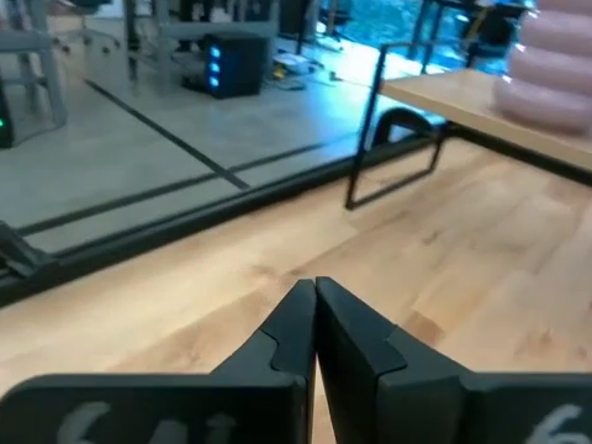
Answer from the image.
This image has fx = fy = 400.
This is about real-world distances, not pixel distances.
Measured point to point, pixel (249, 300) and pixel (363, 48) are 5357 millimetres apart.
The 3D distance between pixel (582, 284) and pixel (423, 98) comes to 251 millimetres.
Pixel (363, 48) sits 5106 millimetres from the camera.
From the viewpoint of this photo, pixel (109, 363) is 257 millimetres away.
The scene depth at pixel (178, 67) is 3323 millimetres.
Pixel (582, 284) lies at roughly 415 millimetres from the camera.
